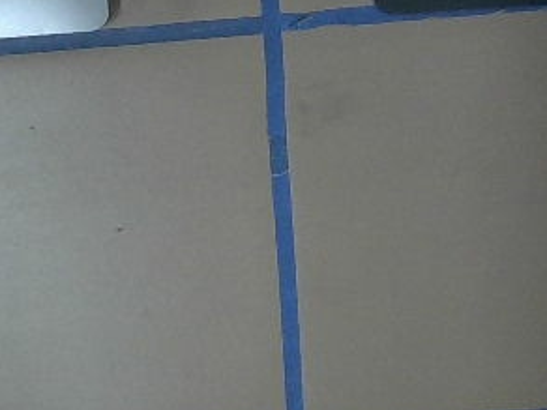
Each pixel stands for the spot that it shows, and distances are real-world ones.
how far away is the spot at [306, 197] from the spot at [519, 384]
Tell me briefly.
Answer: Around 16.8 cm.
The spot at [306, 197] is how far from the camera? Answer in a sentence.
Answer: I'd estimate 49.9 cm.
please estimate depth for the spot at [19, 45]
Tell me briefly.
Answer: Depth: 46.7 cm.
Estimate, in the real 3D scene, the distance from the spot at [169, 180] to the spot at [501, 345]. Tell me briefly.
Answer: 21.4 cm
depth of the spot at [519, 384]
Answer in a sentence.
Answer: The depth is 53.5 cm.
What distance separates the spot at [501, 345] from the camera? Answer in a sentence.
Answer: It's about 52.9 cm away.
